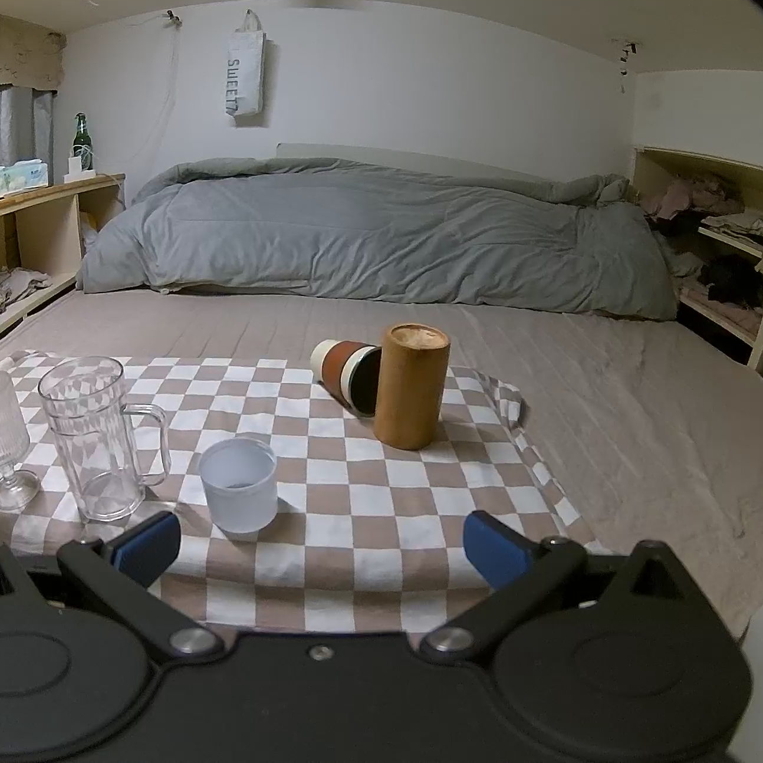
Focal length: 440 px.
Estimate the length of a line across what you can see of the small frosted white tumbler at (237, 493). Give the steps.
Actual size ≈ 8.5 cm
Edges: (237, 437), (238, 533)
Apparent size = √((238 − 237)² + (533 − 437)²) = 96 px
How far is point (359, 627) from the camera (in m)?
0.32
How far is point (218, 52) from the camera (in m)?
1.09
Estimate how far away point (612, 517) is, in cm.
46.4
